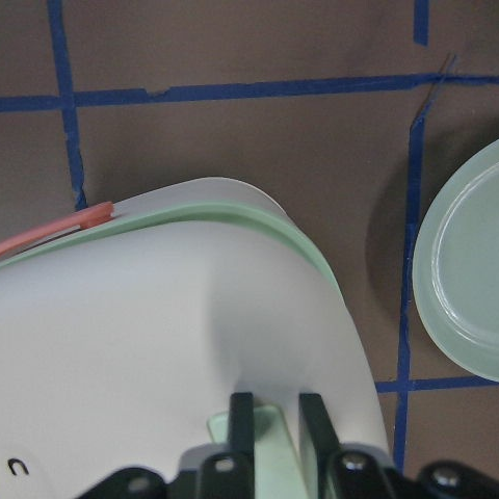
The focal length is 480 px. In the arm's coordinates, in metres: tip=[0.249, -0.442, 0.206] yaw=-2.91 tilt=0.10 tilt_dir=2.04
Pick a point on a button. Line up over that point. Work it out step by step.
Button: pixel (269, 446)
Spot straight below the gripper: (270, 393)
Error right in the picture ~ -0.005 m
Error up in the picture ~ 0.014 m, after correcting for the viewing angle (in raw pixels, the point is below the landing spot)
Picture right, in the arm's axes = (cos(yaw), sin(yaw)) = (cos(-2.91), sin(-2.91)) = (-0.973, -0.230)
Picture up, in the arm's axes = (-sin(yaw), cos(yaw)) = (0.230, -0.973)
Move = error right * picture right + error up * picture up = -0.005 * (-0.973, -0.230) + 0.014 * (0.230, -0.973) = (0.008, -0.012) m
Target = tip + move = (0.249, -0.442) + (0.008, -0.012) = (0.257, -0.454) m
Distance to move = sqrt(0.008**2 + (-0.012)**2) = 0.014 m
Lined up before the move (within 0.02 m)? 0.014 < 0.02, so yes
